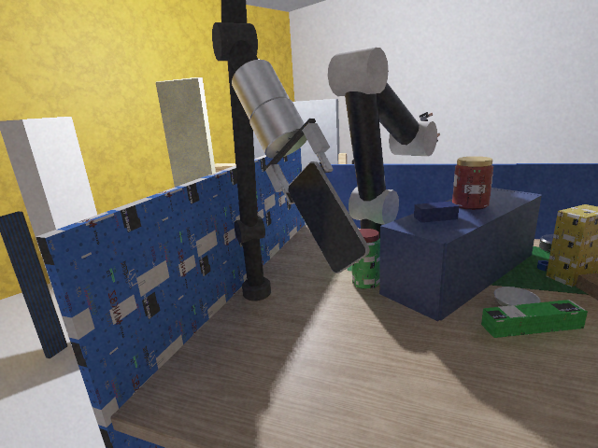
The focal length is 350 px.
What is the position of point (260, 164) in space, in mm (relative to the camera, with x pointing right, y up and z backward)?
(-114, 174, -1030)

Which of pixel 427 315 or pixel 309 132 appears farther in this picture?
pixel 427 315

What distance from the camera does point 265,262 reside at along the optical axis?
110.4 cm

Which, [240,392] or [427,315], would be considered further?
[427,315]

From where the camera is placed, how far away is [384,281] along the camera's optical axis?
86.1cm

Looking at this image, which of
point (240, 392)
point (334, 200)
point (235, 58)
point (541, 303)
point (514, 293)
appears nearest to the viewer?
point (334, 200)

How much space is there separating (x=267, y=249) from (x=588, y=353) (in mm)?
799

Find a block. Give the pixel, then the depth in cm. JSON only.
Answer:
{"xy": [435, 212], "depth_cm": 82.5}

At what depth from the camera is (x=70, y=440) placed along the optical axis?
1.604 m

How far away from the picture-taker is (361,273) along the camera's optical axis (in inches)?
35.25

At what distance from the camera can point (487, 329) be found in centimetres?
72.2

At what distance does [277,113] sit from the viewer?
0.514 meters

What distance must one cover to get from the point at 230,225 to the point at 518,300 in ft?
2.323

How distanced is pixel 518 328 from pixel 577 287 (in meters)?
0.291

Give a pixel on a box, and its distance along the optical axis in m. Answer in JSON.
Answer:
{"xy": [533, 318], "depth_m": 0.694}

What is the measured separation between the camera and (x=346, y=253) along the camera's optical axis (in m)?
0.496

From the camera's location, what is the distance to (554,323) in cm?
70.1

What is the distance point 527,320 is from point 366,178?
1.732ft

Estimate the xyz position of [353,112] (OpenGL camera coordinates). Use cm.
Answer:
(14.7, 30.0, -94.3)

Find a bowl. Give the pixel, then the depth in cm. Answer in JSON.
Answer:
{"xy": [515, 296], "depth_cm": 82.0}
